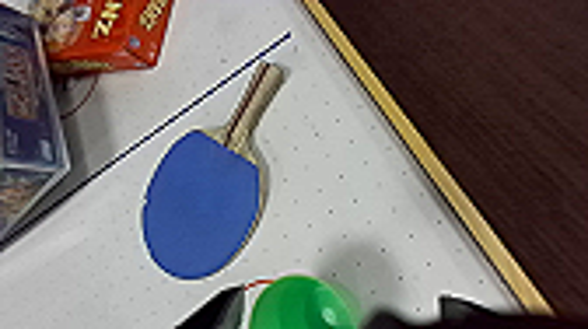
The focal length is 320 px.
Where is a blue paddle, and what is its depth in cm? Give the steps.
Position in the image: (204, 197)
Edge pixels: (168, 272), (271, 65)
Apparent size = sqrt((271 - 168)^2 + (272 - 65)^2) = 231 px
True size ≈ 22.1 cm
Distance = focal length * true size / apparent size = 320 * 22.1 / 231 = 30.6 cm
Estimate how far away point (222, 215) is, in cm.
29.1
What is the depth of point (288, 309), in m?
0.226
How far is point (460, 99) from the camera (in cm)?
91.4
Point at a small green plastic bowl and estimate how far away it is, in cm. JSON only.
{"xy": [302, 302], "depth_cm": 24.1}
